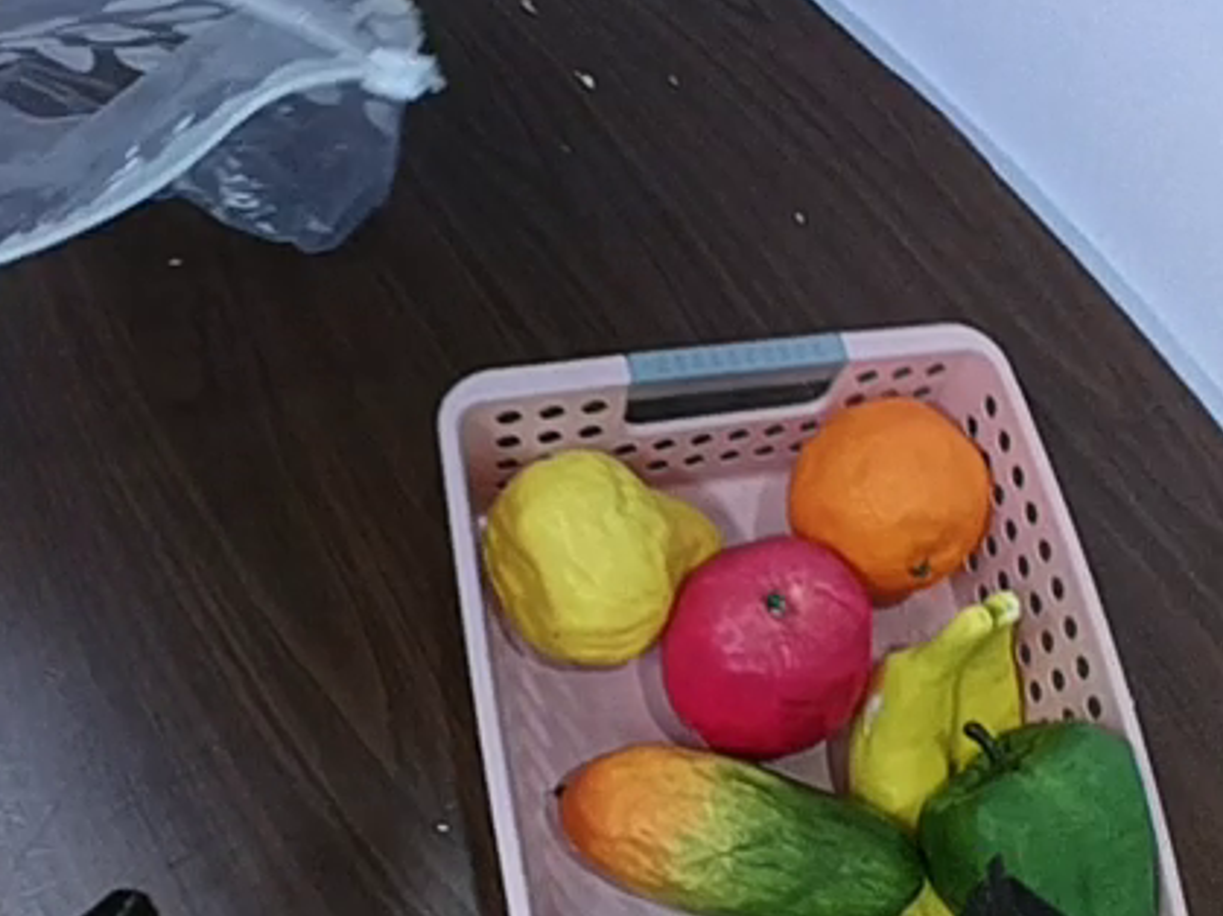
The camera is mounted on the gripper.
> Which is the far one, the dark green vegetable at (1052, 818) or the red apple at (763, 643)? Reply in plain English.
Of the dark green vegetable at (1052, 818) and the red apple at (763, 643), the one with the larger depth is the red apple.
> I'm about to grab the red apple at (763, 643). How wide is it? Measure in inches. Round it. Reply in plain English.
A grasp on the red apple at (763, 643) requires a jaw opening of about 3 inches.
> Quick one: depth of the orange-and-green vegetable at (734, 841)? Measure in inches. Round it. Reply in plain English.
Looking through the camera, the orange-and-green vegetable at (734, 841) is about 11 inches away.
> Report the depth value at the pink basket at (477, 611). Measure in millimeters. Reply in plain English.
The camera is separated from the pink basket at (477, 611) by 289 millimeters.
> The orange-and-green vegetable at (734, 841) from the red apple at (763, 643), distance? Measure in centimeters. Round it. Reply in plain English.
The vector from the orange-and-green vegetable at (734, 841) to the red apple at (763, 643) has a length of 6 centimeters.
